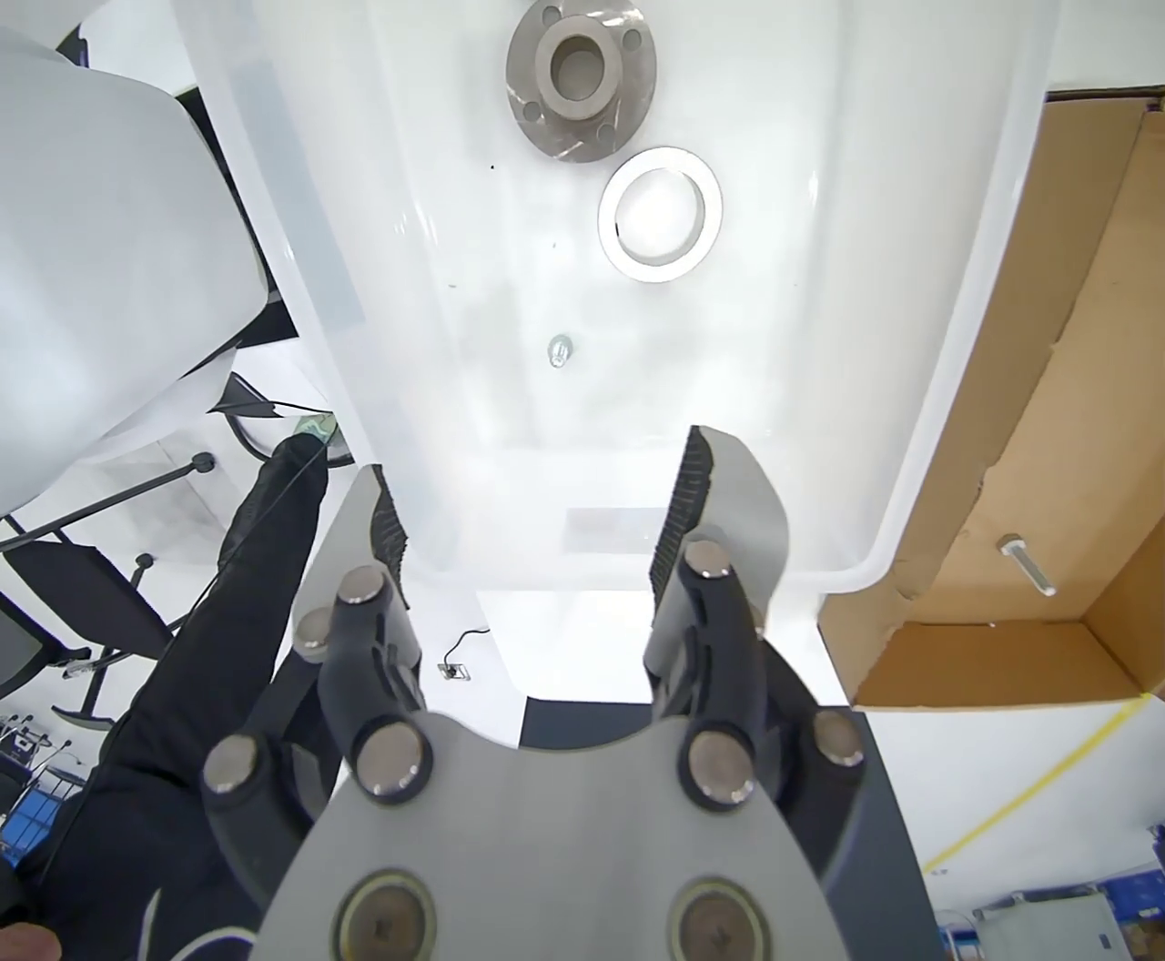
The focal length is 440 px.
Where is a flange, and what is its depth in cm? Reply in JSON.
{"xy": [630, 100], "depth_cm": 15.5}
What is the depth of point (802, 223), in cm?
18.2
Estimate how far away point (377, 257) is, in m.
0.212
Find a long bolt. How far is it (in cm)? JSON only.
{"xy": [1027, 566], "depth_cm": 24.6}
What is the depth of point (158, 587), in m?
1.749
